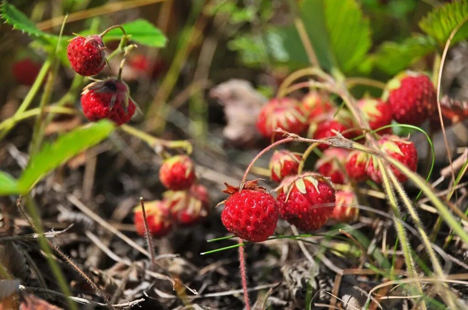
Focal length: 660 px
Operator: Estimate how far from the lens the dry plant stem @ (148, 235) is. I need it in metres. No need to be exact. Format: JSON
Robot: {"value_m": 0.17}
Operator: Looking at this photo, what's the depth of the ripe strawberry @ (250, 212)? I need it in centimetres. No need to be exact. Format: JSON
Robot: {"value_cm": 16}
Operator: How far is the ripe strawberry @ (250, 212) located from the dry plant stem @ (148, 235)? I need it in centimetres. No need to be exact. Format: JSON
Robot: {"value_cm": 3}
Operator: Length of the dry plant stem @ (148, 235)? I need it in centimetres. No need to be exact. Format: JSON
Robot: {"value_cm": 2}
